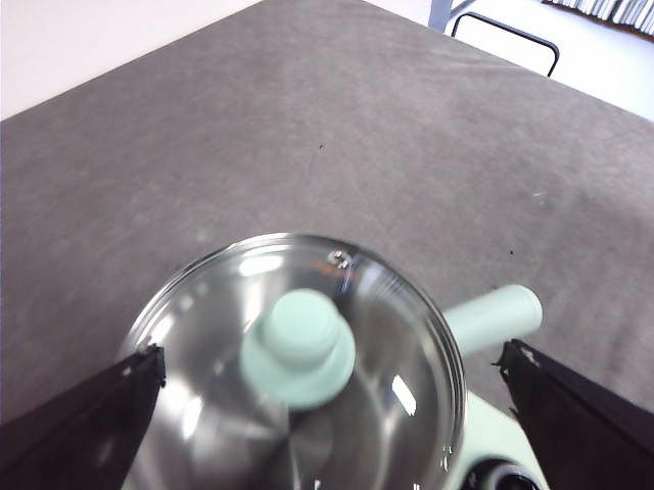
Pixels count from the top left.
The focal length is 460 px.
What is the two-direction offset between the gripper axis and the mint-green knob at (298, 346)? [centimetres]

1.5 cm to the left and 2.9 cm down

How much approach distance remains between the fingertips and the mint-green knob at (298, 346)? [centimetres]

5.0 cm

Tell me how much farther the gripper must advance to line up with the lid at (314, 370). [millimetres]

55 mm

